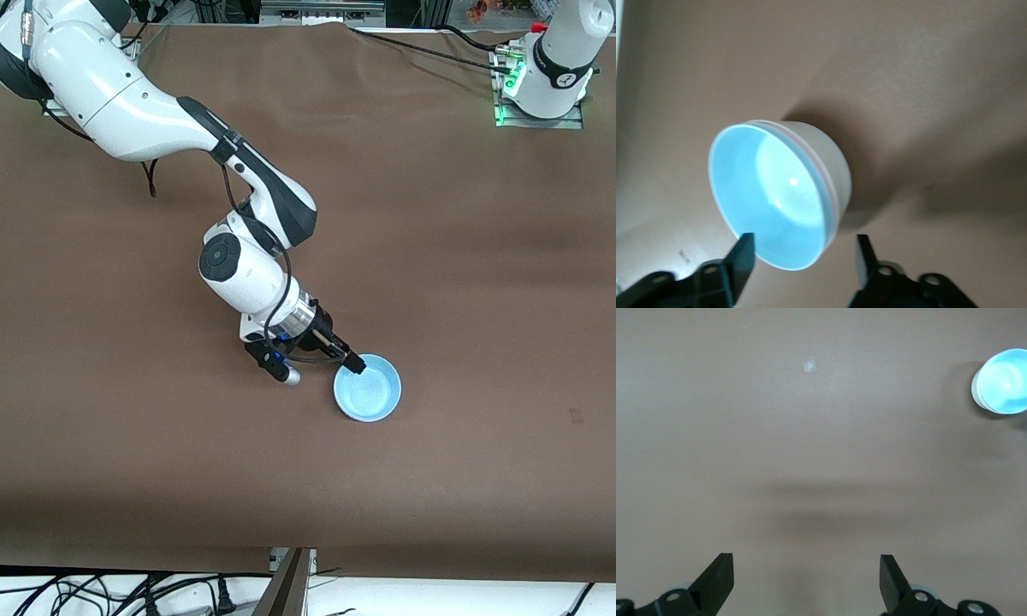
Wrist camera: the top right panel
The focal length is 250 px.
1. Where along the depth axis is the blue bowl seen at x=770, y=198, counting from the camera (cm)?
That's 25.0 centimetres.
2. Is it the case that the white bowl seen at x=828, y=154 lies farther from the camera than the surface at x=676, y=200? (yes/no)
No
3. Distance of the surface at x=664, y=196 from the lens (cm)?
It's about 42.9 centimetres away.
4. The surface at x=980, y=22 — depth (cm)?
It's roughly 13.3 centimetres from the lens.
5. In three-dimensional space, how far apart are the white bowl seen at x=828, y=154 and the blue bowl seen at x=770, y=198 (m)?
Estimated: 0.100 metres.
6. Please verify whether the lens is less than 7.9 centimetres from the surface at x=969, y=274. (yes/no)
No
